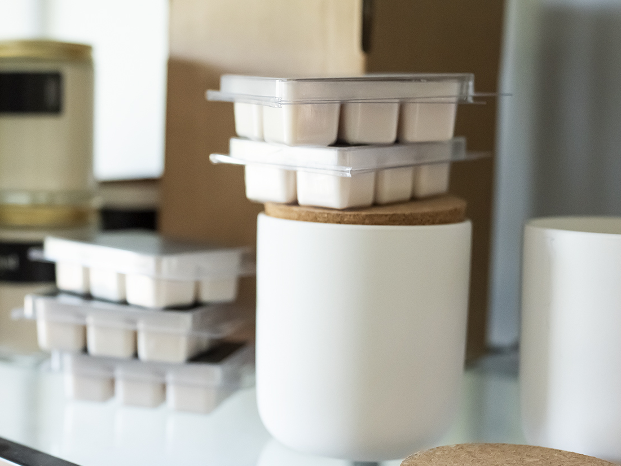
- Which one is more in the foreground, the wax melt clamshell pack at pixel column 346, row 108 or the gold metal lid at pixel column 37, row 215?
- the wax melt clamshell pack
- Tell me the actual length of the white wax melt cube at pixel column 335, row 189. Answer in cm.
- 3.2 cm
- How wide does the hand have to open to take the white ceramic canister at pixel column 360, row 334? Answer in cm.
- 8.6 cm
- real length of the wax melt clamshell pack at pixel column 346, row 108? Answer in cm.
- 11.1 cm
